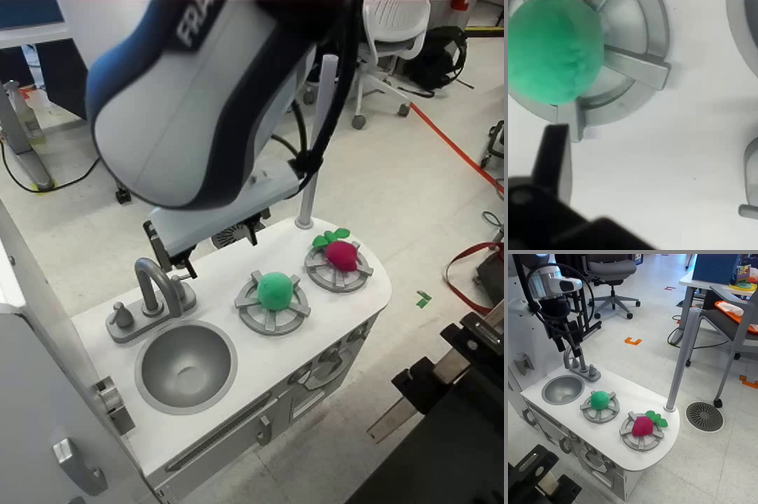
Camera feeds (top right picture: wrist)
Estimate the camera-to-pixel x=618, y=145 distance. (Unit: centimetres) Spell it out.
Forty-one centimetres

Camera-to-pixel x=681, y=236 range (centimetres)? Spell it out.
Forty-two centimetres

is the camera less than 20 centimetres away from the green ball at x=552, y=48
No

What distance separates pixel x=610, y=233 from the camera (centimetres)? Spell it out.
Ten centimetres

